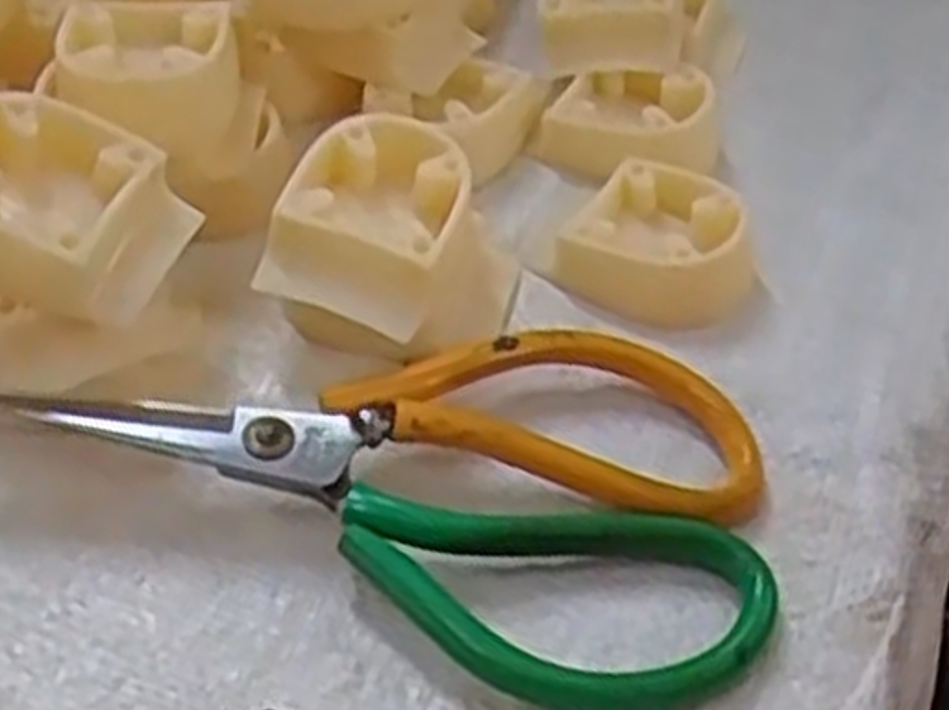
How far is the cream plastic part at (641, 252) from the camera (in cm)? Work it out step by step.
Edge pixels: (553, 243), (753, 242)
Real size ≈ 5.7 cm
Size in pixels = √((753 − 553)² + (243 − 242)²) = 200 px
Focal length ≈ 1420 px
Distance from the camera = focal length × real size ÷ size in pixels = 1420 × 5.7 ÷ 200 = 40.5 cm
